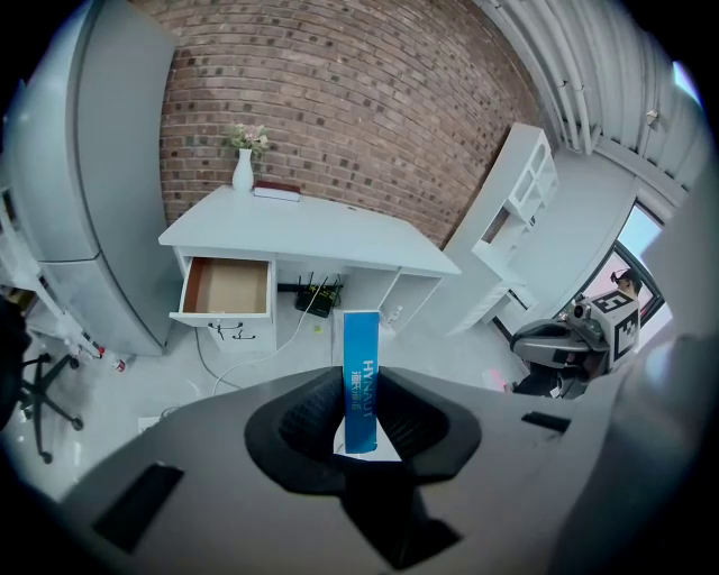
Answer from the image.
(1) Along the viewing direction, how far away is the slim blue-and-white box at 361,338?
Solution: Depth: 97 mm.
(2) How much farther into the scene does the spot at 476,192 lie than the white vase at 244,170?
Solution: It's 675 mm farther away.
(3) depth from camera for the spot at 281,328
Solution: The spot at 281,328 sits about 1098 mm away.
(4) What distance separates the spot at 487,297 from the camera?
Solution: About 1204 mm.
